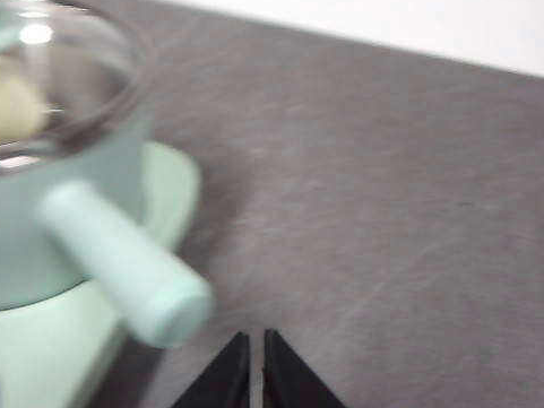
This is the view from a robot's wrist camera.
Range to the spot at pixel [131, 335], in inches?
The camera is 11.9 inches from the spot at pixel [131, 335].

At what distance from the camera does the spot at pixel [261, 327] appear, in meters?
Close to 0.320 meters.

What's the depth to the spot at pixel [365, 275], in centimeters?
Somewhere near 36.6 centimeters.

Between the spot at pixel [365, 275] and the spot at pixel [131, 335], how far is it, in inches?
6.6 inches

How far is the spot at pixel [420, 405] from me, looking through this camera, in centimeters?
29.3 centimeters or so.

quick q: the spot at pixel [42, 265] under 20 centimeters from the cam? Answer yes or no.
No

